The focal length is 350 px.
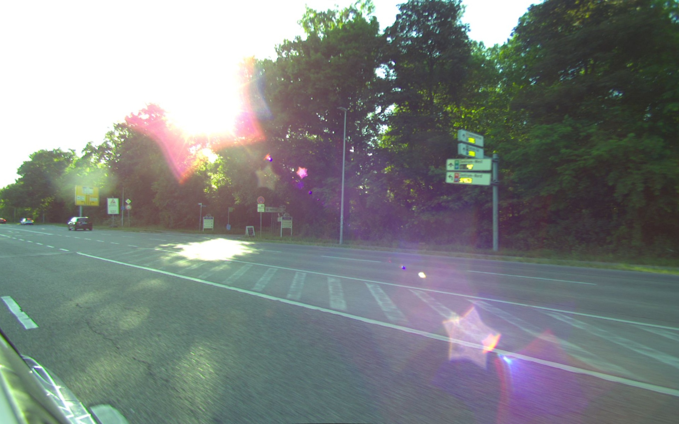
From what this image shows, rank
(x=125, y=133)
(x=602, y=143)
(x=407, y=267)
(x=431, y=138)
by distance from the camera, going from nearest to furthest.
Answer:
(x=407, y=267)
(x=602, y=143)
(x=431, y=138)
(x=125, y=133)

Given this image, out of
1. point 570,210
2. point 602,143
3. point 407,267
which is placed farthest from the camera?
point 570,210

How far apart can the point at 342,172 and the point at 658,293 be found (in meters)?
18.8

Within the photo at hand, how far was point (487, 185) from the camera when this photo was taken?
14.7 m

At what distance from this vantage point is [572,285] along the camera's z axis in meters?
7.93

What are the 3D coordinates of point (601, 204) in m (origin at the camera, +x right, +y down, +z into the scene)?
(11.52, -0.27, 15.19)

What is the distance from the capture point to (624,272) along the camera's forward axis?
9.78 meters

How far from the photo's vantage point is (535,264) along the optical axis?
38.4 feet

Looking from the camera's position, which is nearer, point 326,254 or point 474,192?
point 326,254

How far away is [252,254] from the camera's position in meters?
15.5

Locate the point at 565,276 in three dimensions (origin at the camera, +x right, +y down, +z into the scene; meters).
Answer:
(5.98, 1.65, 9.13)

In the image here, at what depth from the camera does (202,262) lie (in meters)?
12.2

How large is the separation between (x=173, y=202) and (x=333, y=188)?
28.0 m

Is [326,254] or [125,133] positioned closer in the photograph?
[326,254]

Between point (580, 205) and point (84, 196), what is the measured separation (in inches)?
2576

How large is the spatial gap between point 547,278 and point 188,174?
43.4 meters

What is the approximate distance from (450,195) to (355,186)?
19.8 ft

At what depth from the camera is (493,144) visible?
17.3 metres

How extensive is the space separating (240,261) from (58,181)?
81.3 metres

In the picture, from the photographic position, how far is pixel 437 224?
2066 centimetres

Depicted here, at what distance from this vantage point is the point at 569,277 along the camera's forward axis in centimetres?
893

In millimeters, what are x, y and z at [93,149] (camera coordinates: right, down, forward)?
(-50062, -12475, 73411)

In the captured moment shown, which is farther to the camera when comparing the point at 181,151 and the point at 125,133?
the point at 125,133
